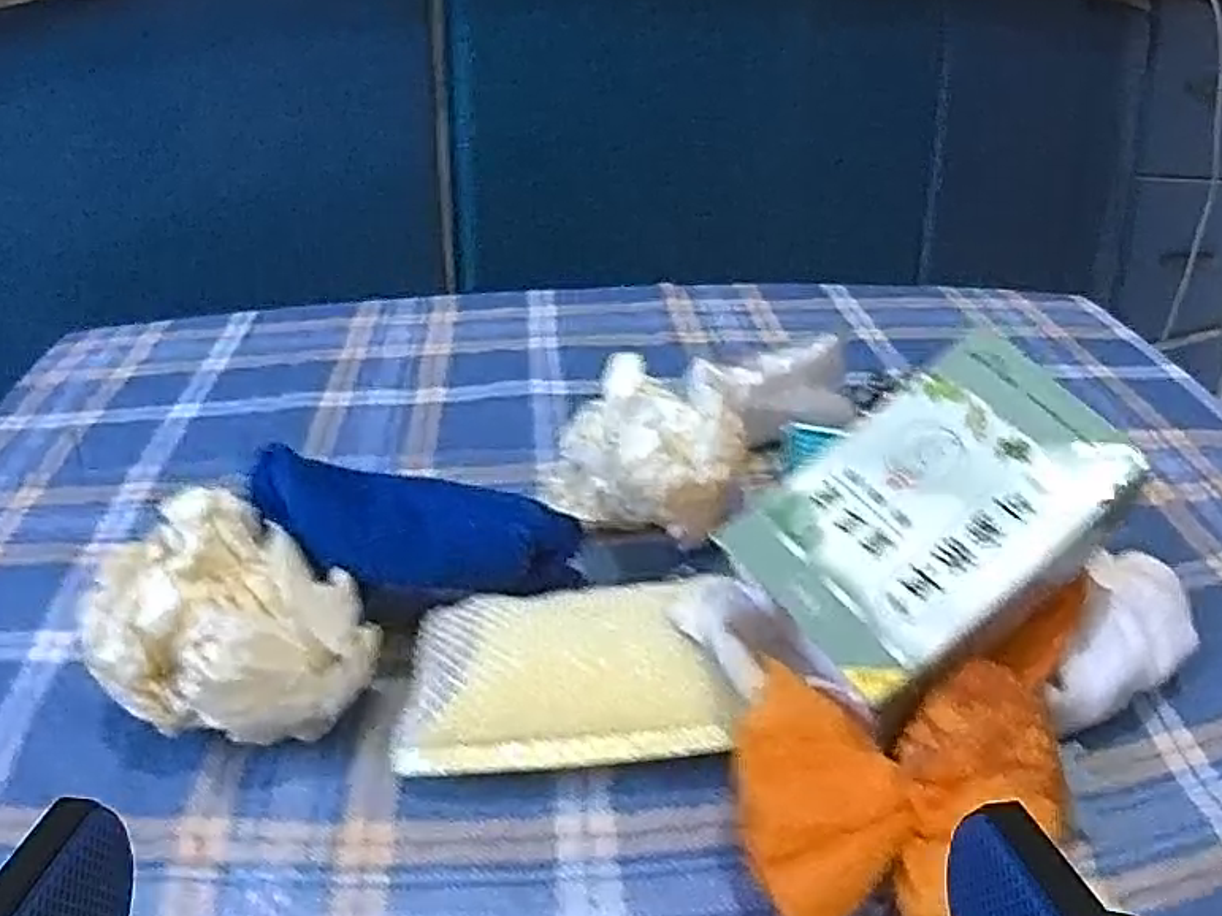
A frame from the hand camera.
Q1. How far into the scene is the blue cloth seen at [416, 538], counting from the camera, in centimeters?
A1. 23.5 cm

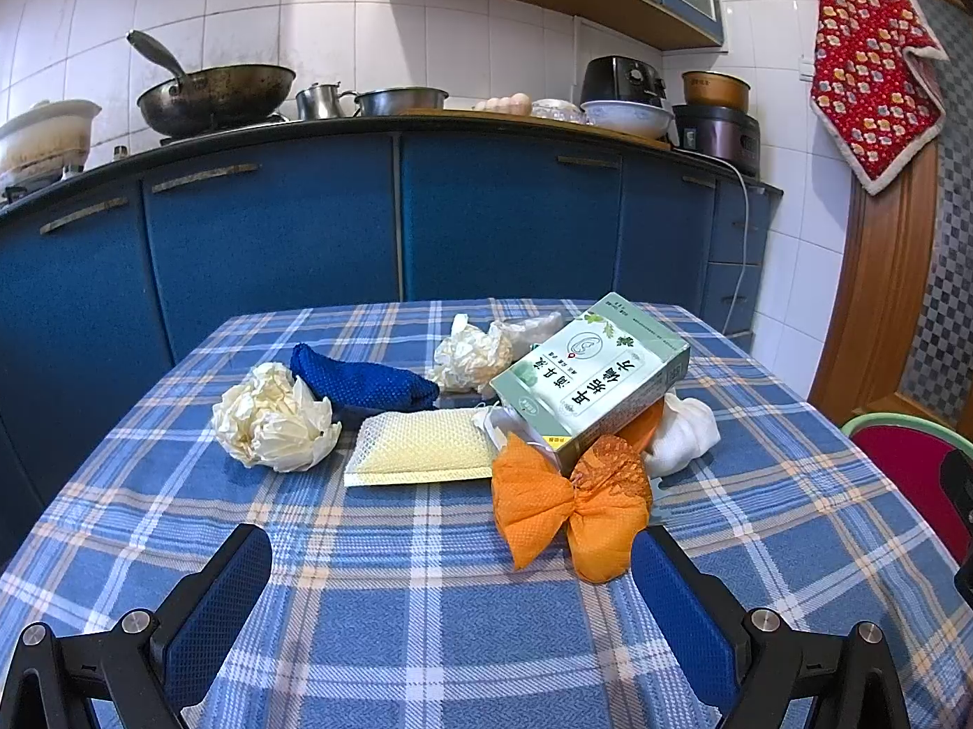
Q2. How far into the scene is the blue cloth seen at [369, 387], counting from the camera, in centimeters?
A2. 23.4 cm

